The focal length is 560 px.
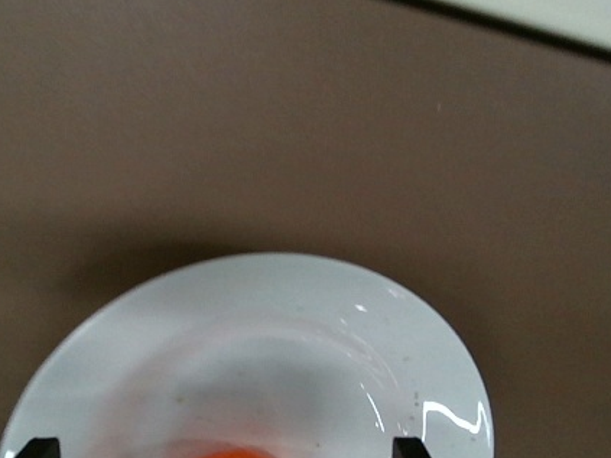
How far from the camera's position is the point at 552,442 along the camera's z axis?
1.053 ft

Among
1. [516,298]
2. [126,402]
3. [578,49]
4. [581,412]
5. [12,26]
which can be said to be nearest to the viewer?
[12,26]

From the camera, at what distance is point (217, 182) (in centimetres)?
24.2

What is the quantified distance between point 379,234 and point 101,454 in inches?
6.39

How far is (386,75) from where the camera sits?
0.251 meters

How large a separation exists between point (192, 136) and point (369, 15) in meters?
0.092

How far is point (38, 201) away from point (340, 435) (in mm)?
182

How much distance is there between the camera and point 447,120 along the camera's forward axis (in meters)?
0.262

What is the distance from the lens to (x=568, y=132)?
27.9 cm

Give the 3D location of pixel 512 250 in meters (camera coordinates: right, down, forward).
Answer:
(0.102, 0.011, 0.286)

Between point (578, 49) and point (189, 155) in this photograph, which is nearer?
point (189, 155)

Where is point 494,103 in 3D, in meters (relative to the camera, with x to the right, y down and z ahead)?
(0.087, -0.058, 0.266)

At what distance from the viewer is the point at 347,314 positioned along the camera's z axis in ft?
0.833

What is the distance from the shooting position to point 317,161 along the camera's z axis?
0.251 meters

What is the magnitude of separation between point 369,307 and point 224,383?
0.076m

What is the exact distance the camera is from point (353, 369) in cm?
27.2

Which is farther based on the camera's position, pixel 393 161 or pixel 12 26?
pixel 393 161

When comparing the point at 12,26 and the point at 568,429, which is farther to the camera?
the point at 568,429

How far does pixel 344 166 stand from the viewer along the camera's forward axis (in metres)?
0.255

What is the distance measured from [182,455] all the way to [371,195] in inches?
6.02

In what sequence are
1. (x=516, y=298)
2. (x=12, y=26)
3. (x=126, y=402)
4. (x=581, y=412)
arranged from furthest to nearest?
(x=581, y=412)
(x=516, y=298)
(x=126, y=402)
(x=12, y=26)

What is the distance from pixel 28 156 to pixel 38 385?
0.091 m

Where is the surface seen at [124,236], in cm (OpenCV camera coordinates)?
(-7.8, 0.3, 23.7)
